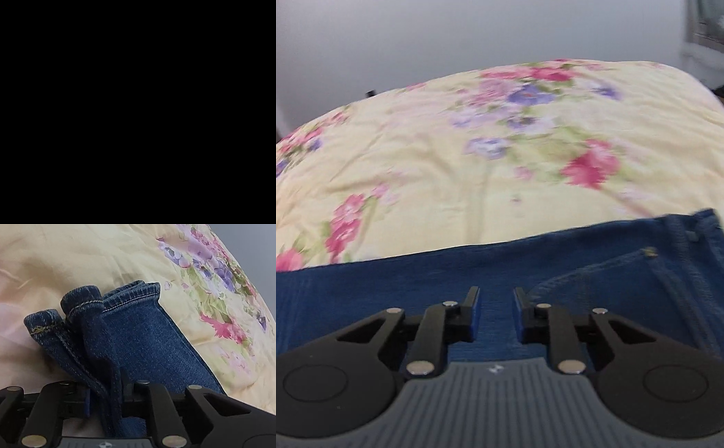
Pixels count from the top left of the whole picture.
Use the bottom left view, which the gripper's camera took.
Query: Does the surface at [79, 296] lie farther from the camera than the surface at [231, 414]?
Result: Yes.
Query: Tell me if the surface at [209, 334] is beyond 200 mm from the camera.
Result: Yes.
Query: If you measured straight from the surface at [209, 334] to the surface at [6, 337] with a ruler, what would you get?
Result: The distance is about 263 mm.
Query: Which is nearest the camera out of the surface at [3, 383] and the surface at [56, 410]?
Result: The nearer one is the surface at [56, 410].
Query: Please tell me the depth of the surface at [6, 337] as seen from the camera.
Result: The depth is 125 mm.
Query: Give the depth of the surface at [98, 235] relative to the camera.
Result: Estimated at 252 mm.
